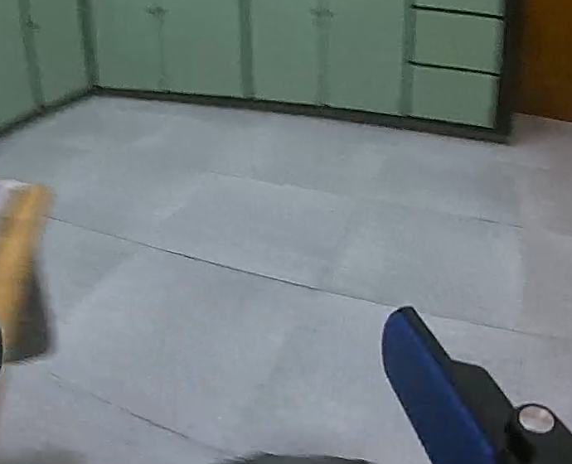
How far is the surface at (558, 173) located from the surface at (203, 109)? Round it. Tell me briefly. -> Looks like 5 ft.
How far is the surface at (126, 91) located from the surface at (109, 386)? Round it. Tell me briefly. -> Looks like 6 ft.
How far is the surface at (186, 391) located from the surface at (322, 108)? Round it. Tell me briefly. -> Looks like 5 ft.
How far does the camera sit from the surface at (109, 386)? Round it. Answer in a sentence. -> The depth is 3 ft.
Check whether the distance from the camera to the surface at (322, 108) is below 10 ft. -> Yes
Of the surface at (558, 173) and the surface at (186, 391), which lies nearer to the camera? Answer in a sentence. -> The surface at (186, 391) is closer.
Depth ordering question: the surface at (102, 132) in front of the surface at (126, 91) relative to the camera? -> Yes
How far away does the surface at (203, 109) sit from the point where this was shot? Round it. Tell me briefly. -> Approximately 7 ft.
